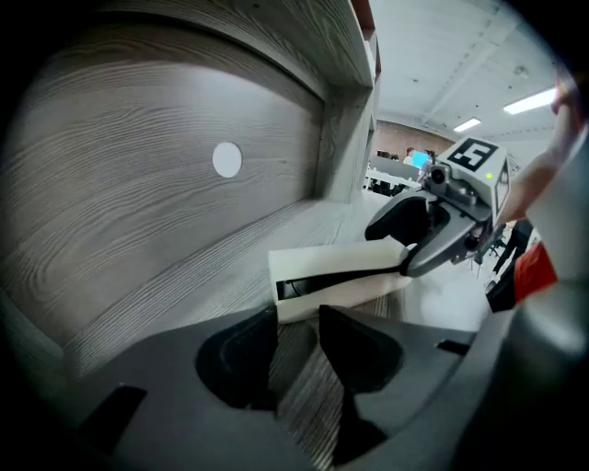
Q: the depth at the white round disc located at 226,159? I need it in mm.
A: 167 millimetres
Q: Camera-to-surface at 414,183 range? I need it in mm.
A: 1643 millimetres
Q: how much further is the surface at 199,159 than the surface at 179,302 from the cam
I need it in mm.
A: 25 millimetres
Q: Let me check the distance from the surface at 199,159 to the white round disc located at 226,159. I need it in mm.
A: 41 millimetres
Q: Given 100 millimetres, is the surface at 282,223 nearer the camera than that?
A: no
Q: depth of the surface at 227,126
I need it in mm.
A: 146 millimetres
